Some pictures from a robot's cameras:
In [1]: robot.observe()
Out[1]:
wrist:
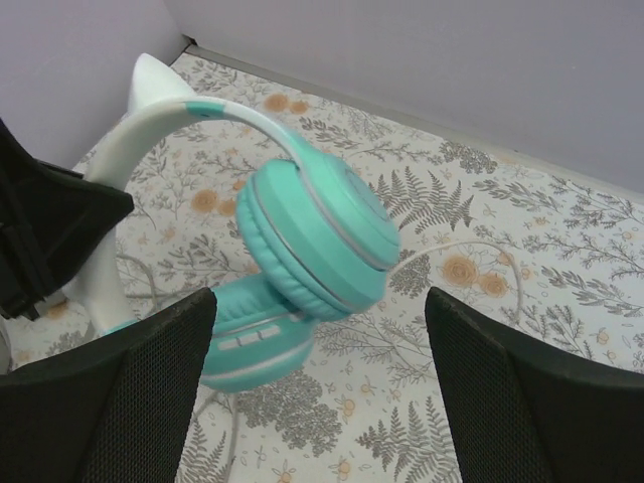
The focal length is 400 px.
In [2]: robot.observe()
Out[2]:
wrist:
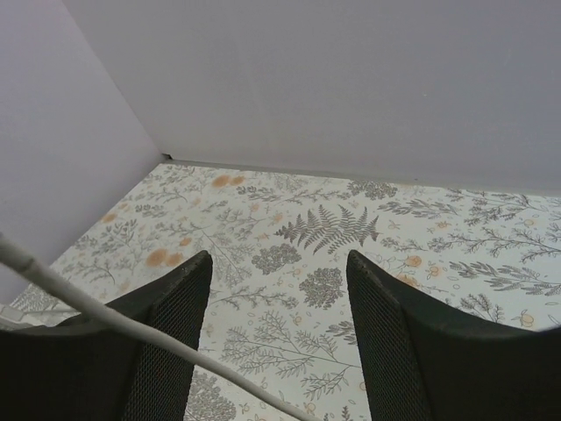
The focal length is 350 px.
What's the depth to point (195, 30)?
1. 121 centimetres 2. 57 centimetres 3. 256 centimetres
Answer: 2
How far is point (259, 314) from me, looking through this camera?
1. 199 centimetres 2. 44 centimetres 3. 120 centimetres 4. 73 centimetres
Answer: 2
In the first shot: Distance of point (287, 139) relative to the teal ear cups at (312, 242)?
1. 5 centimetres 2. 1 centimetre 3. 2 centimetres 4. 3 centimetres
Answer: 1
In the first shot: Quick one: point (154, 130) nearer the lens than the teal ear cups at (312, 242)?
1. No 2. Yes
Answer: 1
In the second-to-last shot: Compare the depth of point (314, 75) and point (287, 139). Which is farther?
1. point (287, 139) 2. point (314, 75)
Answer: 2
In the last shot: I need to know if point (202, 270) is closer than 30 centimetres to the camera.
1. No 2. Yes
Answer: 2
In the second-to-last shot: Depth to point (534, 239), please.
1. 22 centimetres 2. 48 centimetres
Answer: 2
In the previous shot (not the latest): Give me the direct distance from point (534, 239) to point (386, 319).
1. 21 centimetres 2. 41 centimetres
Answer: 1
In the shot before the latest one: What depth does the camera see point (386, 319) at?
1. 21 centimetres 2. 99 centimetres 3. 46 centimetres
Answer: 3
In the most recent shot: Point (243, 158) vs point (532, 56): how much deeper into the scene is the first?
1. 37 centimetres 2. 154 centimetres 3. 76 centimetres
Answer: 1
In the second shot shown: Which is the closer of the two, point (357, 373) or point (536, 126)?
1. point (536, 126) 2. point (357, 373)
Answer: 2
